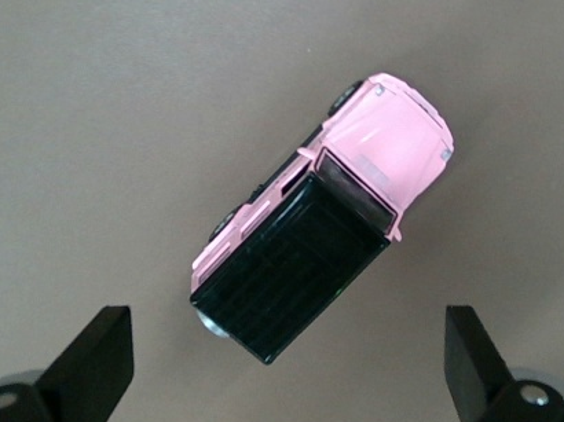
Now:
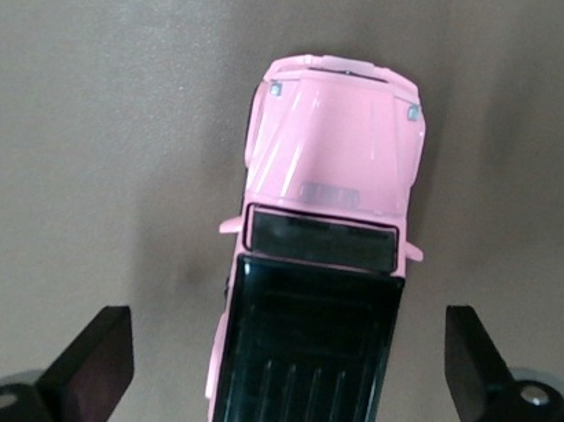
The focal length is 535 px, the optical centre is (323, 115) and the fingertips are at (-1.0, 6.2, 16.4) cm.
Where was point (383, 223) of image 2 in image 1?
[390, 206]
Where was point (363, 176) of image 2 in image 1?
[396, 172]
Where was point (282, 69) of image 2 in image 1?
[387, 81]
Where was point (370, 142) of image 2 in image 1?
[413, 155]
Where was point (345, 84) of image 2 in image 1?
[418, 113]
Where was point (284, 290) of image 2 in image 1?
[323, 206]
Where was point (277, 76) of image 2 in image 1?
[383, 83]
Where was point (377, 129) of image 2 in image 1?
[421, 150]
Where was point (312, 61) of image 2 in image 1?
[407, 88]
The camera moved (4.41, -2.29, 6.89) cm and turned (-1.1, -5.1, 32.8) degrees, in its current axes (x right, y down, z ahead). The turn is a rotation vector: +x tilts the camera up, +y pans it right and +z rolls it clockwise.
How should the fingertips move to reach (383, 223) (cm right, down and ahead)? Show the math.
Same point in image 1: (390, 206)
Lens distortion: small
With the camera's turn undone = (390, 206) rotated by (1.1, 5.1, -32.8) degrees = (473, 133)
Disparity in x = 473 − 383 = 90 px
Pixels from centre = 473 − 323 = 150 px
Depth = (focal length × move right − pixels from centre × move ahead) ÷ disparity = (535 × 4.41 − 150 × 6.89) ÷ 90 = (2359.35 − 1033.5) ÷ 90 = 1325.85 ÷ 90 = 14.7 cm
Right of the camera = (x − centre x) × depth ÷ focal length = (383 − 323) × 14.7 ÷ 535 = 1.6 cm
Down from the camera = (y − centre y) × depth ÷ focal length = (223 − 115) × 14.7 ÷ 535 = 3.0 cm
From the fingertips = (right, down, depth) − fingertips = (1.6, 3.0, 14.7) − (-1.0, 6.2, 16.4) = (2.6, -3.2, -1.7) cm
If I closed now, would that point be between the fingertips? no
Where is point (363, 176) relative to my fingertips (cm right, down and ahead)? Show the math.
Same point in image 1: (396, 172)
Lens distortion: small
With the camera's turn undone = (396, 172) rotated by (1.1, 5.1, -32.8) degrees = (459, 100)
Disparity in x = 459 − 363 = 96 px
Pixels from centre = 459 − 323 = 136 px
Depth = (focal length × move right − pixels from centre × move ahead) ÷ disparity = (535 × 4.41 − 136 × 6.89) ÷ 96 = (2359.35 − 937.04) ÷ 96 = 1422.31 ÷ 96 = 14.8 cm
Right of the camera = (x − centre x) × depth ÷ focal length = (363 − 323) × 14.8 ÷ 535 = 1.1 cm
Down from the camera = (y − centre y) × depth ÷ focal length = (176 − 115) × 14.8 ÷ 535 = 1.7 cm
From the fingertips = (right, down, depth) − fingertips = (1.1, 1.7, 14.8) − (-1.0, 6.2, 16.4) = (2.1, -4.5, -1.6) cm
If I closed now, would that point be between the fingertips? no
